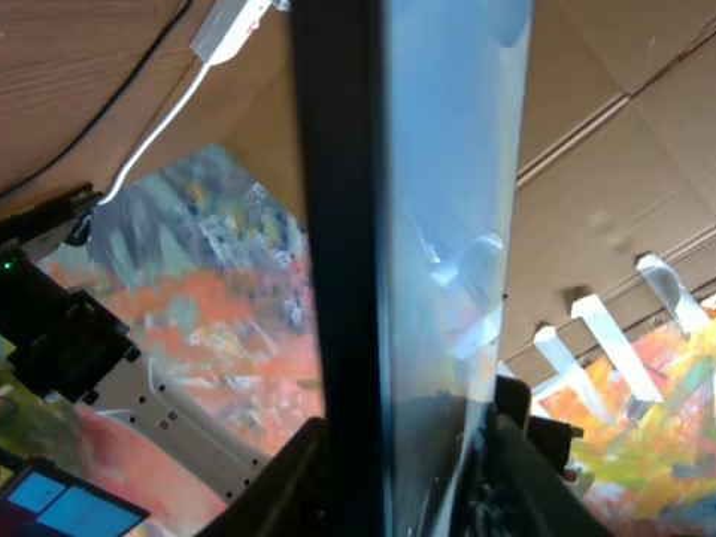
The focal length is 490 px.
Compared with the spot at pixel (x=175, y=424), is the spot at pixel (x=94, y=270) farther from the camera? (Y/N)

Y

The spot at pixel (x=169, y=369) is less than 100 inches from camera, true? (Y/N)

Y

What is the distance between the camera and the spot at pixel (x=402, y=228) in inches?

2.4 inches

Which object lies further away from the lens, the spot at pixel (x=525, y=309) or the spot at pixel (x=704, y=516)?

the spot at pixel (x=704, y=516)

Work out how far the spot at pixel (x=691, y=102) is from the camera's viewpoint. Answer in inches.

29.6 inches

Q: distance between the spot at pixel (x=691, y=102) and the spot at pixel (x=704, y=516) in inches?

41.9 inches

